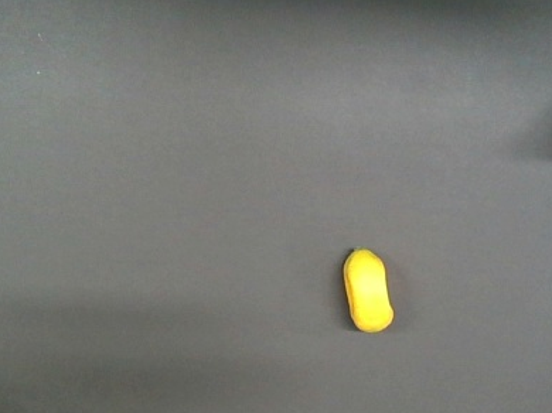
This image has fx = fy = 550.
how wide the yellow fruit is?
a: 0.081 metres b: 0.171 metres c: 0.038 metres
c
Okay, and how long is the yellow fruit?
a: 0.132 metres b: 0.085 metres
b
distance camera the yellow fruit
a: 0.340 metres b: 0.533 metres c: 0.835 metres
b
